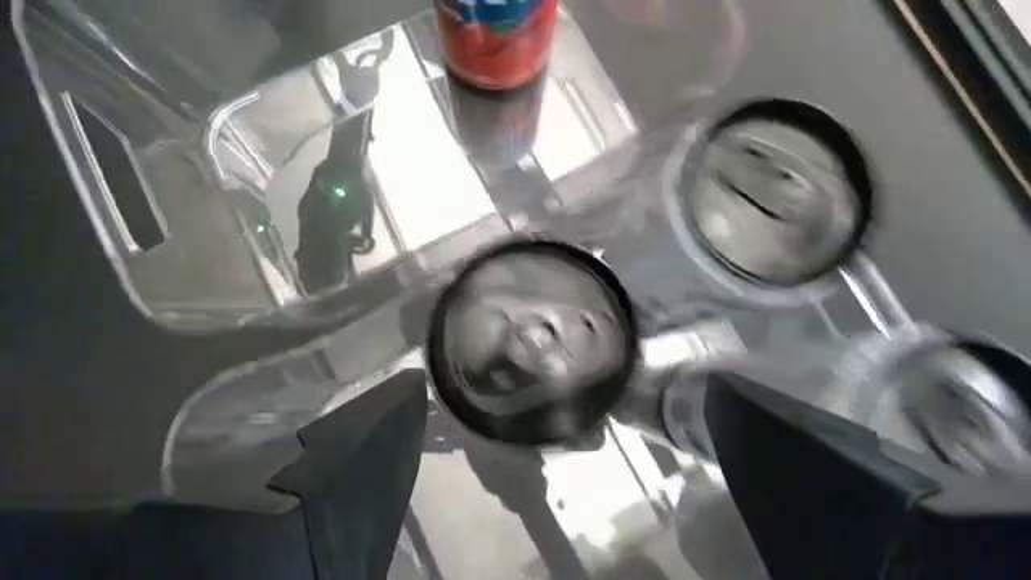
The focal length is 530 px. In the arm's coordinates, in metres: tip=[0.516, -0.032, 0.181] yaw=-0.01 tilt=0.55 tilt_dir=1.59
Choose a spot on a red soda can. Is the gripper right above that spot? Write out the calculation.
Red soda can: pixel (495, 33)
Spot straight below the gripper: (561, 384)
Offset right in the picture ≈ -0.024 m
Offset up in the picture ≈ 0.176 m
Picture right, in the arm's axes = (cos(yaw), sin(yaw)) = (cos(-0.01), sin(-0.01)) = (1.000, -0.010)
Picture up, in the arm's axes = (-sin(yaw), cos(yaw)) = (0.010, 1.000)
Move = offset right × picture right + offset up × picture up = -0.024 × (1.000, -0.010) + 0.176 × (0.010, 1.000) = (-0.022, 0.176) m
New position = tip + move = (0.516, -0.032) + (-0.022, 0.176) = (0.494, 0.144) m
Distance to move = √((-0.022)² + 0.176²) = 0.177 m
Lined up (within 0.02 m)? 0.177 ≥ 0.02, so no
